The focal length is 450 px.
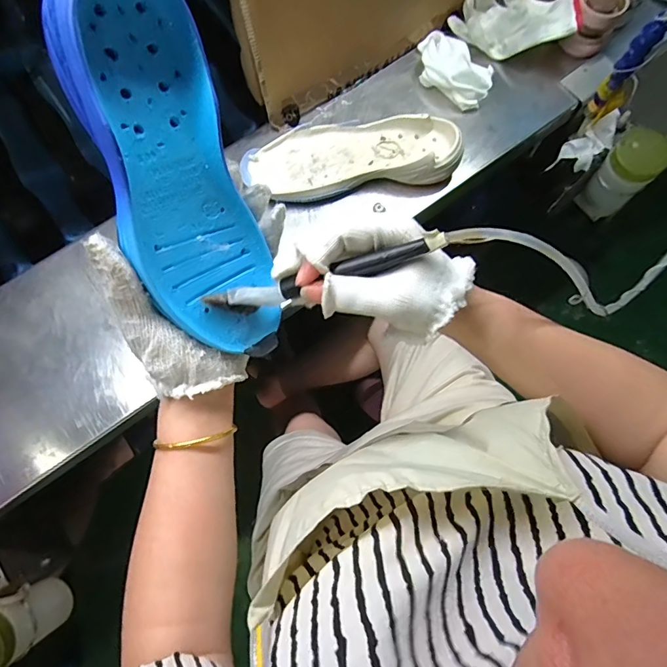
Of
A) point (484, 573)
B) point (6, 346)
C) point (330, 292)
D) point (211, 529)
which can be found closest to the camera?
point (484, 573)

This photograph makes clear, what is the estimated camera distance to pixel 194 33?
25.3cm

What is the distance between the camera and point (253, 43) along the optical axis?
0.500 metres

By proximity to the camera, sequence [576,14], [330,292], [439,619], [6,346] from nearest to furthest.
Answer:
[439,619], [330,292], [6,346], [576,14]

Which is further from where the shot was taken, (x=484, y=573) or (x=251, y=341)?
(x=251, y=341)

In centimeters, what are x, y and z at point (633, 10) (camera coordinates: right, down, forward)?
(43.7, -47.0, 65.4)

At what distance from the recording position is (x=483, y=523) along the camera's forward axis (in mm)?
245

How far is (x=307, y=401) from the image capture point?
960mm

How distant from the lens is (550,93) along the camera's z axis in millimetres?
662

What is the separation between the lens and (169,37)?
25.8 centimetres

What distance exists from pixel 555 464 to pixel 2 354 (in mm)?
608

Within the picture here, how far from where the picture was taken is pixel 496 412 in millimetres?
309

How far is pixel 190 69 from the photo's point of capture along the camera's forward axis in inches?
10.42

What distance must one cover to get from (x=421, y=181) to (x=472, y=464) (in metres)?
0.424

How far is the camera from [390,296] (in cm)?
28.1

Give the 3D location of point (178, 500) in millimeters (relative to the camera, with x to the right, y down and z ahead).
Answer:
(-108, 116, 314)

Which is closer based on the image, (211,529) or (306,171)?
(211,529)

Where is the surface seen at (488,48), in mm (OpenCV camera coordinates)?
(227, -417, 660)

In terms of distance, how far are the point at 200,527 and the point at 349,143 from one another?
0.503 meters

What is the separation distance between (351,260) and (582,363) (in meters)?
0.177

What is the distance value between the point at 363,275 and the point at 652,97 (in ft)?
3.344

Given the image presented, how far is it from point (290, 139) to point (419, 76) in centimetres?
22.0

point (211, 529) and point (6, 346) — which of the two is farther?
point (6, 346)
